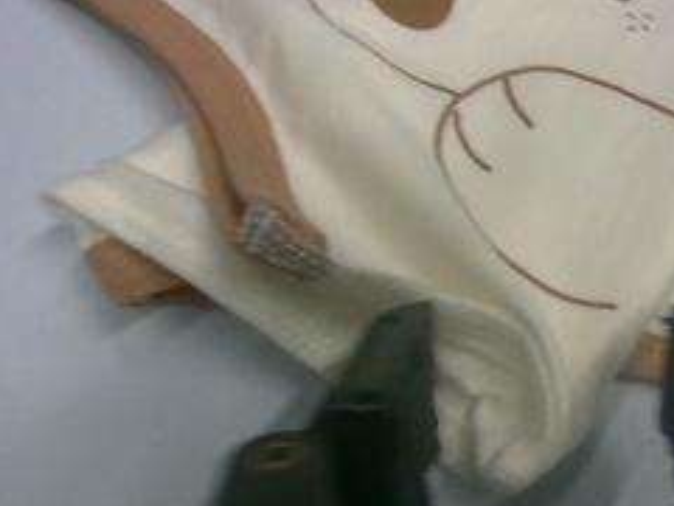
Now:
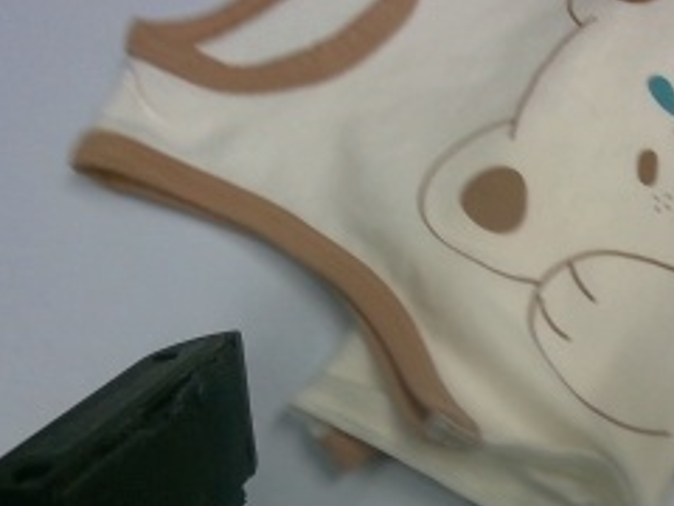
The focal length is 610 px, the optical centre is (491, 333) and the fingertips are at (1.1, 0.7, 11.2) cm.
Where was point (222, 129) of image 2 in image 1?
out of view
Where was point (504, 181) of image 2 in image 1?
out of view
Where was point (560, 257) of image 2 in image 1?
[492, 67]
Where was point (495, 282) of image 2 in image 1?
[395, 82]
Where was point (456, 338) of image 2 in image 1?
[324, 140]
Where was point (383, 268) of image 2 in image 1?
[233, 40]
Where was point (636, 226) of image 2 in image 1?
[600, 44]
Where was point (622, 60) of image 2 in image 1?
out of view
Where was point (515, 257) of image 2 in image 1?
[429, 57]
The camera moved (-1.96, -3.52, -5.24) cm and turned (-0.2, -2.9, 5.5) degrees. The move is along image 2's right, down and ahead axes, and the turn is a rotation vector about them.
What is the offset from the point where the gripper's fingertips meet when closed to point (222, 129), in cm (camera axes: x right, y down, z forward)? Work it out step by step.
Same point in image 1: out of view, so can't triangulate
Depth by eye ≈ 19.9 cm
Right of the camera = (x - centre x) · depth / focal length = (222 - 491) · 19.9 / 610 = -8.8 cm
Down from the camera = (y - centre y) · depth / focal length = (129 - 333) · 19.9 / 610 = -6.7 cm
From the fingertips = (right, down, depth) - fingertips = (-8.8, -6.7, 19.9) - (1.1, 0.7, 11.2) = (-9.9, -7.4, 8.7) cm
Would the fingertips close on that exact spot? no
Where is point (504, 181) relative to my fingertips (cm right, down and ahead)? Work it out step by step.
Same point in image 1: out of view, so can't triangulate
Depth by eye ≈ 18.9 cm
Right of the camera = (x - centre x) · depth / focal length = (504 - 491) · 18.9 / 610 = 0.4 cm
Down from the camera = (y - centre y) · depth / focal length = (181 - 333) · 18.9 / 610 = -4.7 cm
From the fingertips = (right, down, depth) - fingertips = (0.4, -4.7, 18.9) - (1.1, 0.7, 11.2) = (-0.7, -5.4, 7.7) cm
Would the fingertips close on that exact spot? no
